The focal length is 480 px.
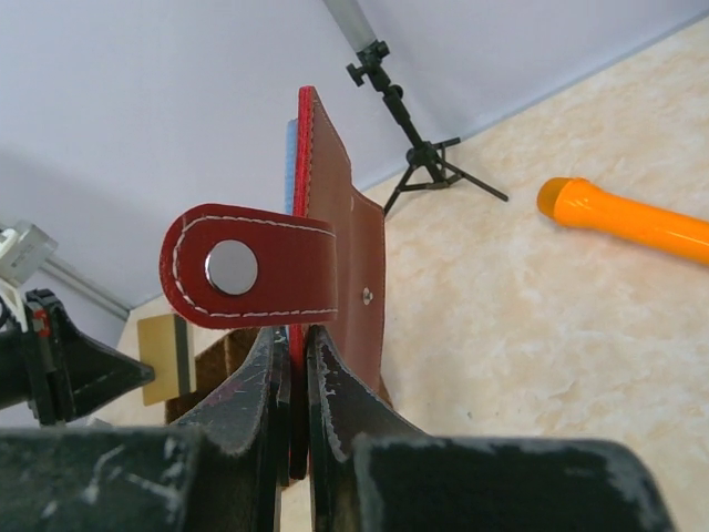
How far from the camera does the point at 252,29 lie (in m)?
0.603

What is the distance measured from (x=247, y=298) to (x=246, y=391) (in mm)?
21

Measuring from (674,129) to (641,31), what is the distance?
171mm

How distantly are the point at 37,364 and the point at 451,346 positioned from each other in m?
0.377

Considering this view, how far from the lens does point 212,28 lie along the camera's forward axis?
60.3 centimetres

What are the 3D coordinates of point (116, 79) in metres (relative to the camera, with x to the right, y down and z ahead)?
(-0.340, -0.267, 0.655)

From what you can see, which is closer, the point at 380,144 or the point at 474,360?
the point at 474,360

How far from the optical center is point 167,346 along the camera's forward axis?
430 millimetres

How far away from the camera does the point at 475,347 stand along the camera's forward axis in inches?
19.36

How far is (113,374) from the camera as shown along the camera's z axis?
389mm

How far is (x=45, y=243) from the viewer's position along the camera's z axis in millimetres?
323

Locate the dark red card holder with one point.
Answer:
[340, 233]

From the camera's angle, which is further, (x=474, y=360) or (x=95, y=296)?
(x=95, y=296)

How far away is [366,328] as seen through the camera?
0.188 meters

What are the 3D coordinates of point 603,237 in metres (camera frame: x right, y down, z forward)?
(0.239, -0.027, 0.484)

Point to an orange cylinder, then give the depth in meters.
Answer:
(661,228), 0.423 meters

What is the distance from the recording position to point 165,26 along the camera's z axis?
600 millimetres

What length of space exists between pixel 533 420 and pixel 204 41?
0.586 meters

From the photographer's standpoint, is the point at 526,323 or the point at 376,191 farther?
the point at 376,191
